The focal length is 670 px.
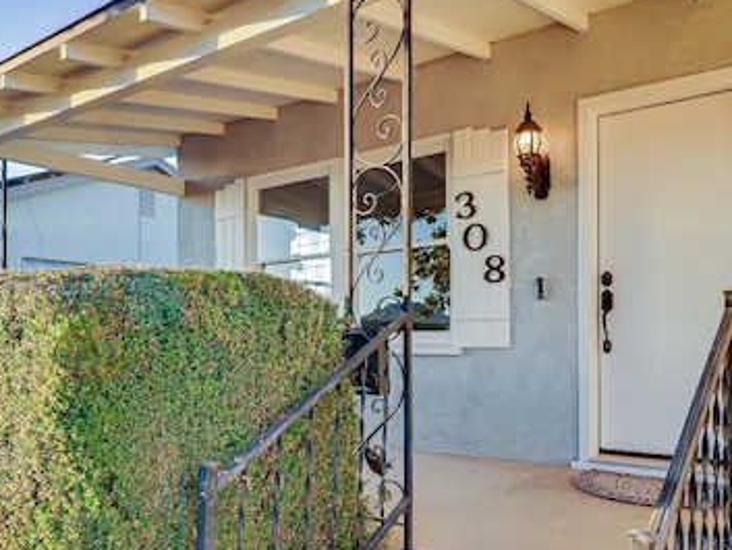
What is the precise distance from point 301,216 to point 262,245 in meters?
0.50

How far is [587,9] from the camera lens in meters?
3.79

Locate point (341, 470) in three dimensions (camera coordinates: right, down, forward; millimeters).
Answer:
(-89, 717, 2471)

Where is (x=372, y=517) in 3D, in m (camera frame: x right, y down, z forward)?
(0.03, 0.95, 2.62)

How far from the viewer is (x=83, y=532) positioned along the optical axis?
1692mm

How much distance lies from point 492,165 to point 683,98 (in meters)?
1.16

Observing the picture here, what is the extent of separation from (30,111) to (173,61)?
1729 millimetres

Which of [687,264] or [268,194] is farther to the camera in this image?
[268,194]

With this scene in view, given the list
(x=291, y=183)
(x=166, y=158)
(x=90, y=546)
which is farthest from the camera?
(x=166, y=158)

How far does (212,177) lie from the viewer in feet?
20.3

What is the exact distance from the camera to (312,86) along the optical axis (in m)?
4.95

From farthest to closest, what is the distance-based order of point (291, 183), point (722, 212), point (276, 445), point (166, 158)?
point (166, 158) > point (291, 183) > point (722, 212) > point (276, 445)

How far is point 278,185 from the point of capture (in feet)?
18.7

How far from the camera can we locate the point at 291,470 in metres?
2.25

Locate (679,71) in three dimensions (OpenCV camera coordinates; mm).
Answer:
(1674, -1084, 3533)

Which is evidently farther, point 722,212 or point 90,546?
point 722,212

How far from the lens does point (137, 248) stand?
11582mm

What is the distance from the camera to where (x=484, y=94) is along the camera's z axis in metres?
4.35

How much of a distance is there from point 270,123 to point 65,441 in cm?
433

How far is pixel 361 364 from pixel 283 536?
653mm

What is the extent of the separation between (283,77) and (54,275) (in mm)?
3182

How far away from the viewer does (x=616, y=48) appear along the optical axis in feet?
12.4

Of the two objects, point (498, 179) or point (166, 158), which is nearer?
point (498, 179)
